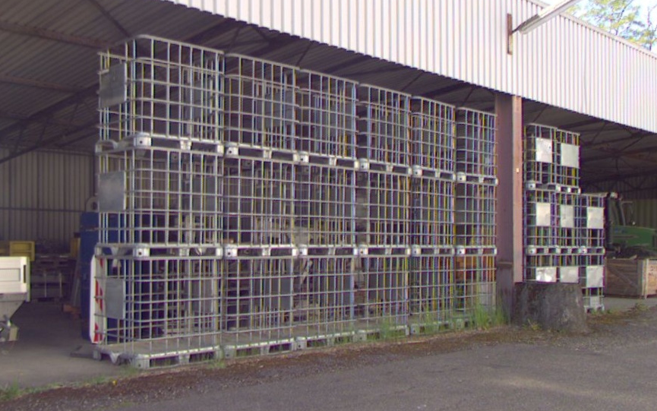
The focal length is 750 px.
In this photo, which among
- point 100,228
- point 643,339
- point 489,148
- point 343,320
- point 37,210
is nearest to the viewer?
point 100,228

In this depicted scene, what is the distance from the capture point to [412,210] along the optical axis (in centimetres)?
1287

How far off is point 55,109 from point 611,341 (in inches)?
505

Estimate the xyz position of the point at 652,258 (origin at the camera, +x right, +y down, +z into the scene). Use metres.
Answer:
(7.97, 1.30, 20.21)

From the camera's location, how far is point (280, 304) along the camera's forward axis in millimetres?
9723

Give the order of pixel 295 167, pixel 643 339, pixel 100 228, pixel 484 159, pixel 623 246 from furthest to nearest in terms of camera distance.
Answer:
pixel 623 246 → pixel 484 159 → pixel 643 339 → pixel 295 167 → pixel 100 228

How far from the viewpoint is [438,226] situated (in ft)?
44.5

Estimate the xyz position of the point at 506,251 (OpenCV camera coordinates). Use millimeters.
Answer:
(3075, 795, 13909)

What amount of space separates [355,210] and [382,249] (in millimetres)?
1140

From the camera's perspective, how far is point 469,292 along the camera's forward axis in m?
12.7

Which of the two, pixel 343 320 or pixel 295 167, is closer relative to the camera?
pixel 295 167

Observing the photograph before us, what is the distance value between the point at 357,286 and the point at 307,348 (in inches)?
51.0

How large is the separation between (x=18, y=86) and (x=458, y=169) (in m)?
9.89

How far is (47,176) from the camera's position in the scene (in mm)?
22061

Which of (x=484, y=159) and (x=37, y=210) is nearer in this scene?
(x=484, y=159)

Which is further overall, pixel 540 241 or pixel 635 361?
pixel 540 241

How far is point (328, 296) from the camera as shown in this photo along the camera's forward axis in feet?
32.6

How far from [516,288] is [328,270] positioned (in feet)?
13.8

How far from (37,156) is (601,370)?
17791mm

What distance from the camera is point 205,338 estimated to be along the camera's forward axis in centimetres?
881

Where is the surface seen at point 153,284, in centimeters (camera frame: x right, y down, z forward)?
(-215, 94, 908)

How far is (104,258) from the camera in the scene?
8.85m

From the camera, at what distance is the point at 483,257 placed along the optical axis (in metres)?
13.1
